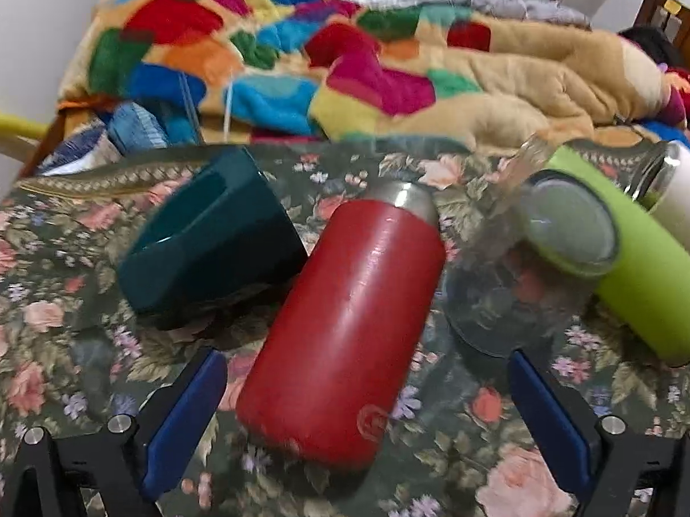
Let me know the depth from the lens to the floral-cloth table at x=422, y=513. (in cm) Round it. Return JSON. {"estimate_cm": 13}
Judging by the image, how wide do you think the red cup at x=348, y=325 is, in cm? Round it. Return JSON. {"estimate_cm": 6}
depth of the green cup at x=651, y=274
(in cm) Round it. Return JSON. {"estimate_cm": 16}
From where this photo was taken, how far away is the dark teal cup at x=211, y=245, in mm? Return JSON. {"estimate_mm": 137}
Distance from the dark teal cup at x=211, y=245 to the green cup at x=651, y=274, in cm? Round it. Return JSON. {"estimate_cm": 23}
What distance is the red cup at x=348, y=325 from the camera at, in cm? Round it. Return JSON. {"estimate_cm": 12}
